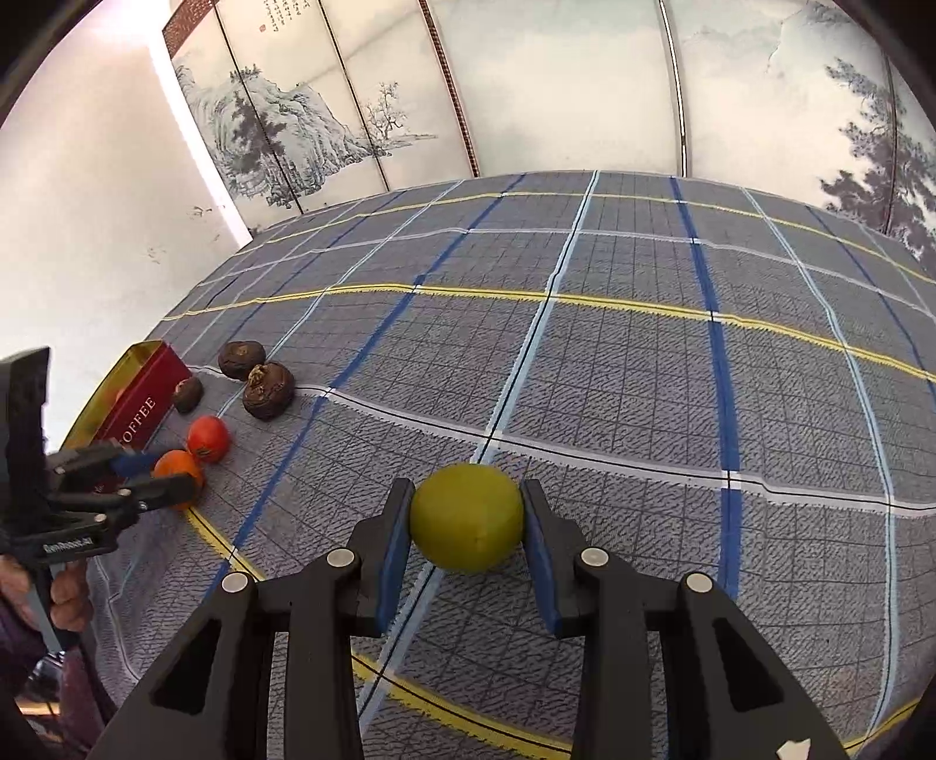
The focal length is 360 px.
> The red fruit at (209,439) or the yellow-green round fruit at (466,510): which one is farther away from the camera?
The red fruit, it's more distant.
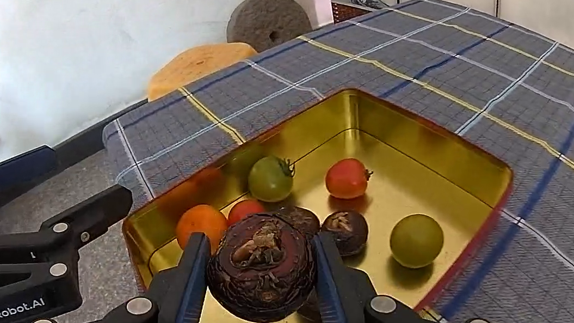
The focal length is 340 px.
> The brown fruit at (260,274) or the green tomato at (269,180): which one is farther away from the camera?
The green tomato, it's more distant.
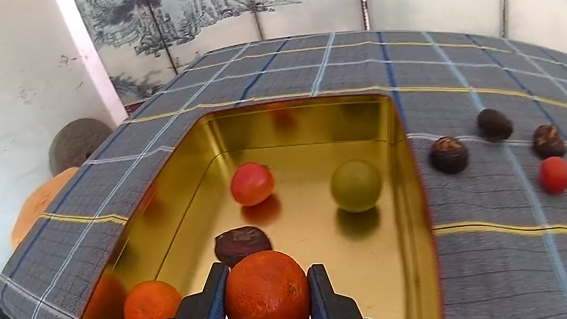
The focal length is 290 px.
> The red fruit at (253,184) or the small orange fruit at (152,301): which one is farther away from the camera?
The red fruit, it's more distant.
